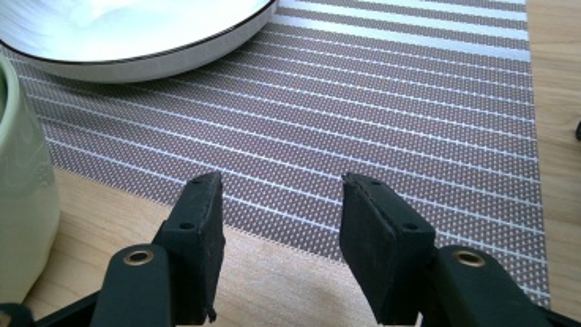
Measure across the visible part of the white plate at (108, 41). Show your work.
Physical size ≈ 12.6 cm
Edges: (0, 41), (243, 41)
Size in pixels = 243 − 0 = 243 px
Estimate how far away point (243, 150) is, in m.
0.163
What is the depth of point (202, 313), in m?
0.077
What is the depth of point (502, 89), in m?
0.177
